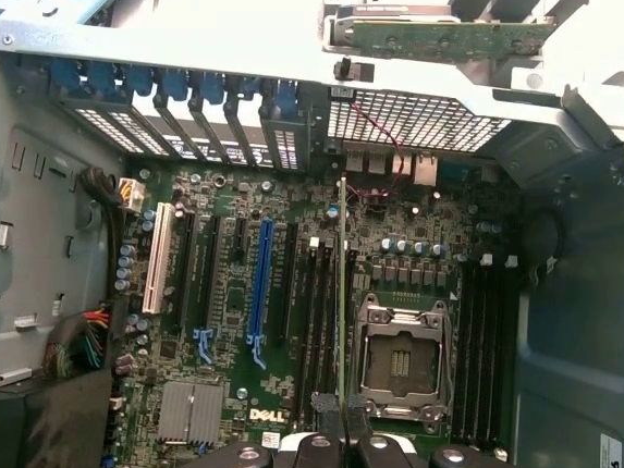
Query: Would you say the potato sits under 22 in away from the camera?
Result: I can't see the potato here.
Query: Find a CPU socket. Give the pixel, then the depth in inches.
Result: (400,353), 13.2 in
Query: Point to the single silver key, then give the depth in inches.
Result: I don't see any single silver key in this image.
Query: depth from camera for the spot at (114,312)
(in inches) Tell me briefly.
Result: Estimated at 12.6 in.
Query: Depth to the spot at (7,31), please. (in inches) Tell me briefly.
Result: Depth: 8.2 in.
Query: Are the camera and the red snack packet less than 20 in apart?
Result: I'd need a view that shows the red snack packet, and this one doesn't.
